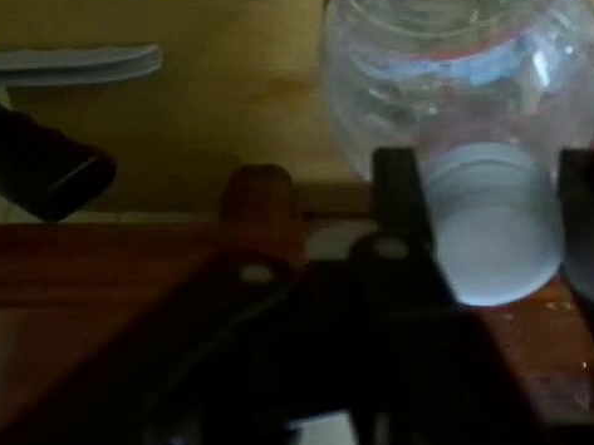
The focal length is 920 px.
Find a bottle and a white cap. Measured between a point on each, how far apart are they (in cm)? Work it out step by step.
Bottle: at (462, 34), depth ≈ 18.1 cm
White cap: at (485, 182), depth ≈ 16.1 cm
Difference in the image plane ≈ 2.8 cm
Depth difference = 18.1 - 16.1 = 2.0 cm
Distance = √(difference in the image plane² + depth difference²) = √(2.8² + 2.0²) = 3.4 cm
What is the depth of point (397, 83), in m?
0.18
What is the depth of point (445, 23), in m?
0.18
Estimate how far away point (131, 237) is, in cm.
40.4
